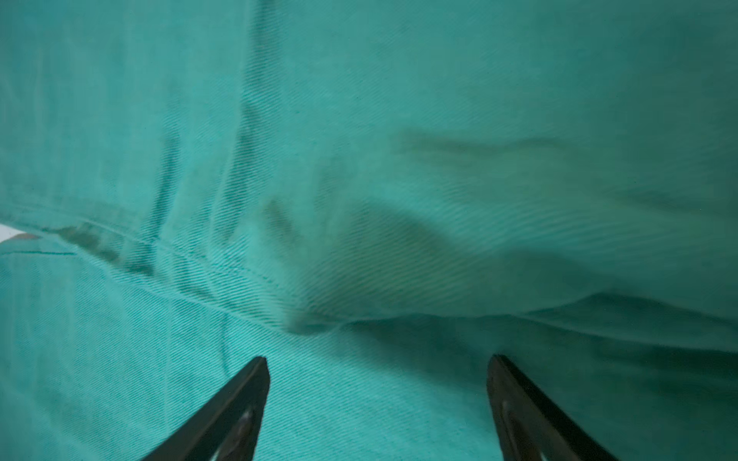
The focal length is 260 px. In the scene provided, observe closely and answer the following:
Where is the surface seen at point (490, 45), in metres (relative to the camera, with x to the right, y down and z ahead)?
(0.042, -0.062, 0.095)

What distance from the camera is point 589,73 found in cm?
8.7

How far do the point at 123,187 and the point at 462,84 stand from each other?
0.20 metres

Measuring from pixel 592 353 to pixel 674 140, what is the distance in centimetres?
6.9

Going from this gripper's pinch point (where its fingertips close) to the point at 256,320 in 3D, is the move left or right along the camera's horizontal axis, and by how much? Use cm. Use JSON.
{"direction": "left", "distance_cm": 5.3}

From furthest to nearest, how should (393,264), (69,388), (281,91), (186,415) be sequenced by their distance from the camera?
(69,388)
(186,415)
(281,91)
(393,264)

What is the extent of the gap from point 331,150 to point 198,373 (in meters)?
0.14

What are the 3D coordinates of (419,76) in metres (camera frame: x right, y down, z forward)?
(0.018, -0.055, 0.103)

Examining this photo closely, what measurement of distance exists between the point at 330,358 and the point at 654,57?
0.16 meters

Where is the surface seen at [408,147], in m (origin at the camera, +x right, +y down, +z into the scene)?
(0.013, -0.028, 0.101)

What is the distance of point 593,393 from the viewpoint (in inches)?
3.48

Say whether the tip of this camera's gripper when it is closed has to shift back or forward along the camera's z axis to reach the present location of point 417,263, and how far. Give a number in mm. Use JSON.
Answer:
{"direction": "back", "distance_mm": 22}

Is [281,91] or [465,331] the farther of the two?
[281,91]

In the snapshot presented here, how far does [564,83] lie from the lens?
89mm

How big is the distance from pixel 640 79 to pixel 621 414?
10.3cm

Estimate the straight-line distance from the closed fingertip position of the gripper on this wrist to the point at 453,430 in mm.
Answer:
42

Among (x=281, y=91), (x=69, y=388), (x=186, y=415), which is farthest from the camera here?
(x=69, y=388)

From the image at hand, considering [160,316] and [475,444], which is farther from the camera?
[160,316]

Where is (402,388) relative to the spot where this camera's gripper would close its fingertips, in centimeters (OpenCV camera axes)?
(1.2, 1.4, 1.4)

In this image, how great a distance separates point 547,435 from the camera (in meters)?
0.06

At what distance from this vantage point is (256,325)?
130 mm

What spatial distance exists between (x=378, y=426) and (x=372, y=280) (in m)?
0.07

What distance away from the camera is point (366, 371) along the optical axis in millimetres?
114

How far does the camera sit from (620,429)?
8.6 centimetres

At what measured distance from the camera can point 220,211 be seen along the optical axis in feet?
0.40

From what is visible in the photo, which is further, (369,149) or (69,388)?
(69,388)

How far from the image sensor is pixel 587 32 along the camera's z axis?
87mm
